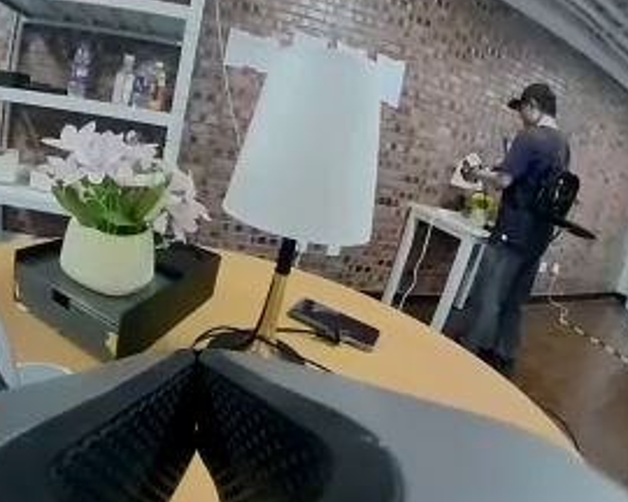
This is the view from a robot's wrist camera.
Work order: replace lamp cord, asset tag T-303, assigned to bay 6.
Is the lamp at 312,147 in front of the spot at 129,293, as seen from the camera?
Yes

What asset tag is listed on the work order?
The asset tag listed is T-303.

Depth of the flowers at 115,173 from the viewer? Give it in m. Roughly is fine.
0.32

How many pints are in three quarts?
There are six pints in three quarts.

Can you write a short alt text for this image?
A wooden table with a white-shaded lamp and a pot of pale flowers, with a person standing at a small white table by a brick wall behind it.

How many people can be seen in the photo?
There is one person in the photo.

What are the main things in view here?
In view are a lamp, a phone, pale flowers in a pot on a black box, a wooden table, shelves with bottles, a brick wall, and a person by a small white table.

